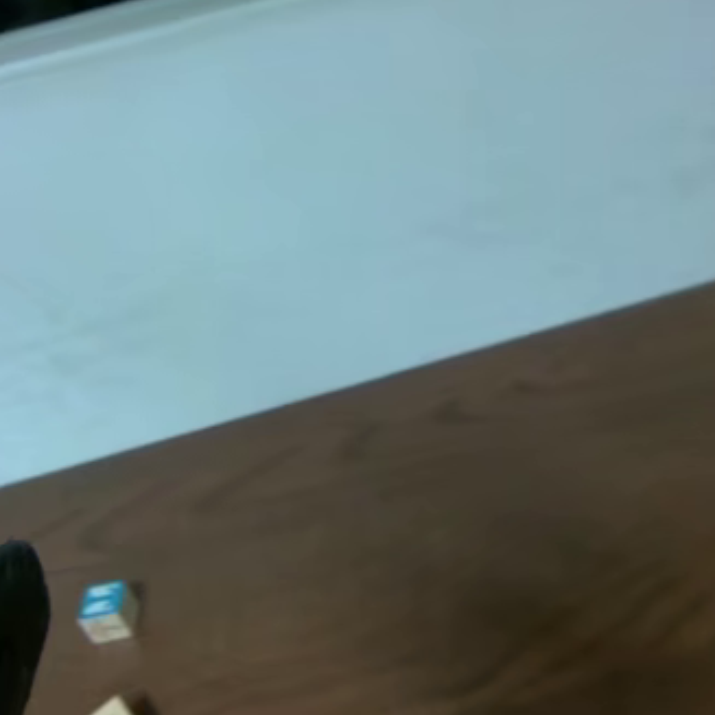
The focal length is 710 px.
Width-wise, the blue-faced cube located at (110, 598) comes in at 39 millimeters.
